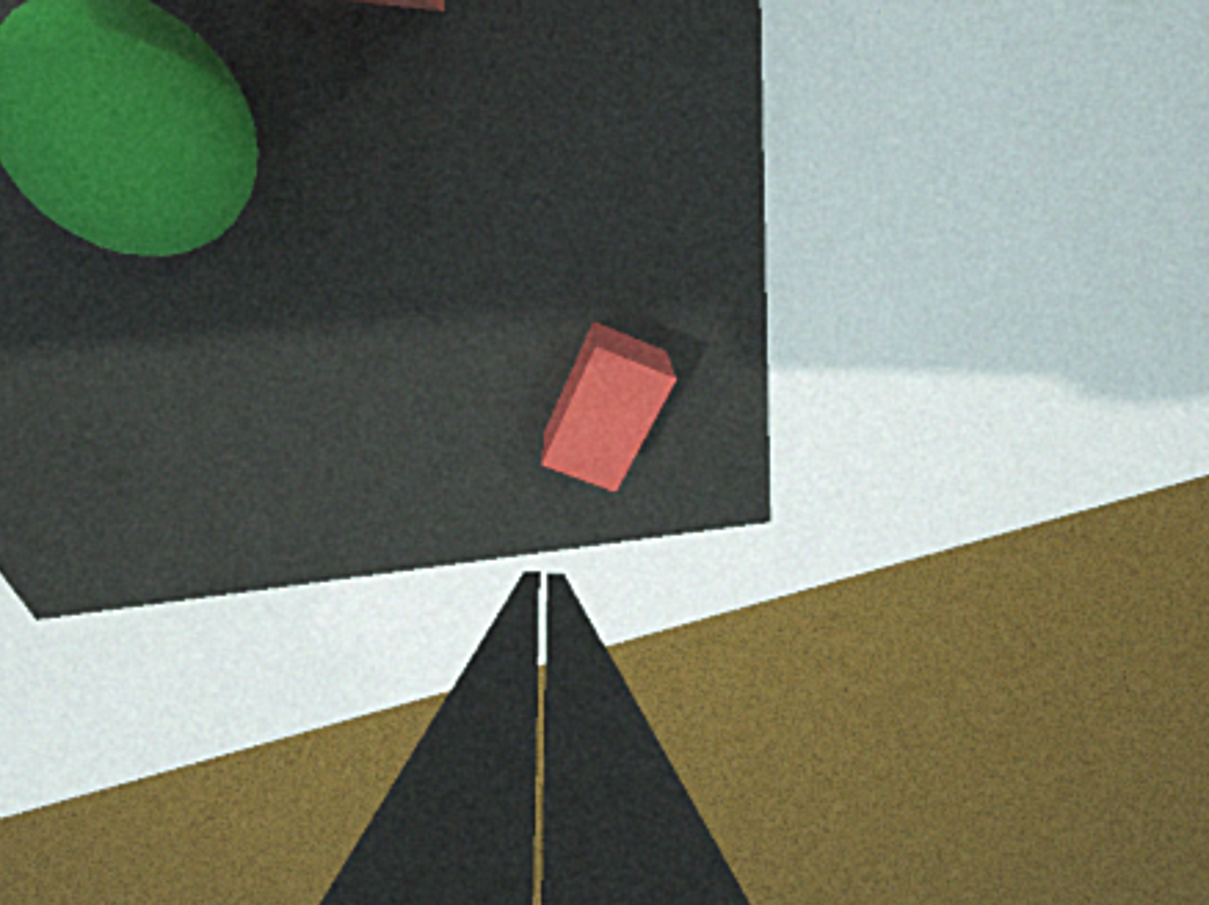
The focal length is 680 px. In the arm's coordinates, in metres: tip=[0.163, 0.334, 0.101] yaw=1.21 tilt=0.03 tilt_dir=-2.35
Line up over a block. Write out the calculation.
Block: at (605, 406)
Going straight down, the gripper lands at: (555, 368)
Gap right in the image ≈ 0.016 m
Gap up in the image ≈ -0.003 m
Image right, in the arm's axes = (cos(yaw), sin(yaw)) = (cos(1.21), sin(1.21)) = (0.353, 0.936)
Image up, in the arm's axes = (-sin(yaw), cos(yaw)) = (-0.936, 0.353)
Move = gap right × image right + gap up × image up = 0.016 × (0.353, 0.936) + (-0.003) × (-0.936, 0.353) = (0.008, 0.014) m
Target = tip + move = (0.163, 0.334) + (0.008, 0.014) = (0.171, 0.348) m
Length of the move = √(0.008² + 0.014²) = 0.016 m
Lined up to begin with (within 0.02 m)? 0.016 < 0.02, so yes
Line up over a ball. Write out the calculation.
Ball: at (120, 122)
Going straight down, the gripper lands at: (555, 368)
Gap right in the image ≈ -0.091 m
Gap up in the image ≈ 0.071 m
Image right, in the arm's axes = (cos(yaw), sin(yaw)) = (cos(1.21), sin(1.21)) = (0.353, 0.936)
Image up, in the arm's axes = (-sin(yaw), cos(yaw)) = (-0.936, 0.353)
Move = gap right × image right + gap up × image up = -0.091 × (0.353, 0.936) + 0.071 × (-0.936, 0.353) = (-0.099, -0.060) m
Target = tip + move = (0.163, 0.334) + (-0.099, -0.060) = (0.064, 0.274) m
Length of the move = √((-0.099)² + (-0.060)²) = 0.116 m
Lined up to begin with (within 0.02 m)? 0.116 ≥ 0.02, so no
